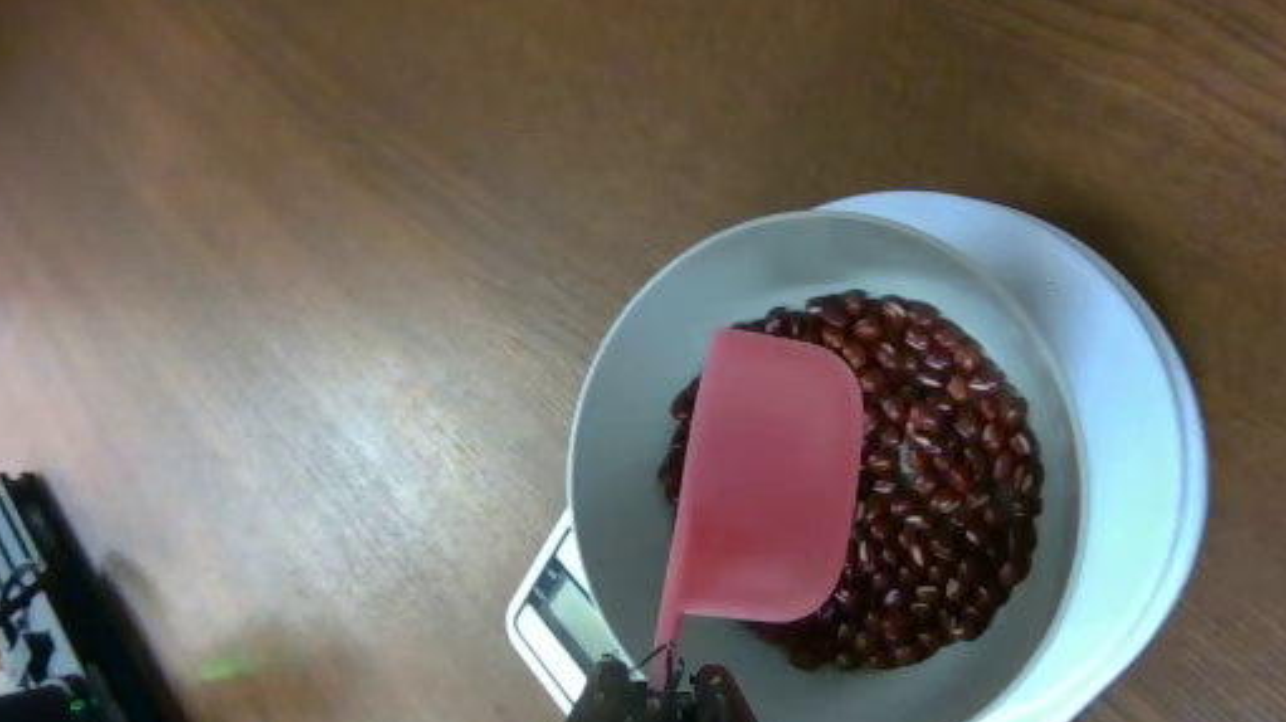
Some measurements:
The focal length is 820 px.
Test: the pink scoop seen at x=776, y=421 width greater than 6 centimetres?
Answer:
no
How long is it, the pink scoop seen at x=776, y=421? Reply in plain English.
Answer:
At its longest, the pink scoop seen at x=776, y=421 measures roughly 4.2 centimetres.
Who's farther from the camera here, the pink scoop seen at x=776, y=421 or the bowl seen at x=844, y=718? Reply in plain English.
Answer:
For the pink scoop seen at x=776, y=421 versus the bowl seen at x=844, y=718, the deeper object is the bowl.
